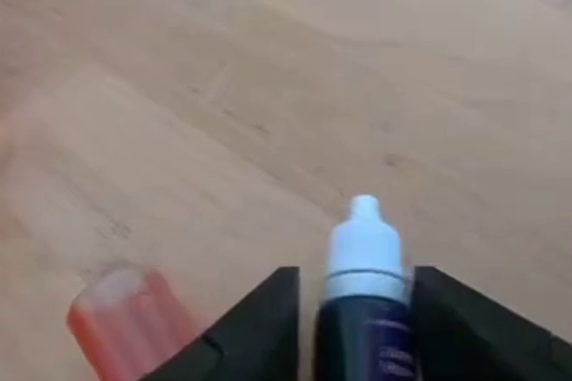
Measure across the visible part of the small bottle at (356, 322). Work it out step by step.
True size ≈ 1.7 cm
Edges: (316, 322), (408, 322)
Size in pixels = 408 - 316 = 92 px
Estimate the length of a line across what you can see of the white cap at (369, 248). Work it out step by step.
True size ≈ 1.4 cm
Edges: (331, 248), (401, 249)
Size in pixels = √((401 - 331)² + (249 - 248)²) = 70 px
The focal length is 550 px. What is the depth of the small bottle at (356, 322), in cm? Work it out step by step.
Depth = focal length × true size / size in pixels = 550 × 1.7 / 92 = 10.2 cm
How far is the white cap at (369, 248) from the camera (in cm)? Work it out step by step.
Depth = focal length × true size / size in pixels = 550 × 1.4 / 70 = 11.0 cm
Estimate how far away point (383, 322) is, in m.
0.100
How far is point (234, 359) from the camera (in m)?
0.067
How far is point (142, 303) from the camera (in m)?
0.113
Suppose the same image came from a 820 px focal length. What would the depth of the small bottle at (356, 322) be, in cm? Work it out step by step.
Depth = focal length × true size / size in pixels = 820 × 1.7 / 92 = 15.2 cm
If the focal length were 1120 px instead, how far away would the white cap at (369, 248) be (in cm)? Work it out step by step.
Depth = focal length × true size / size in pixels = 1120 × 1.4 / 70 = 22.4 cm
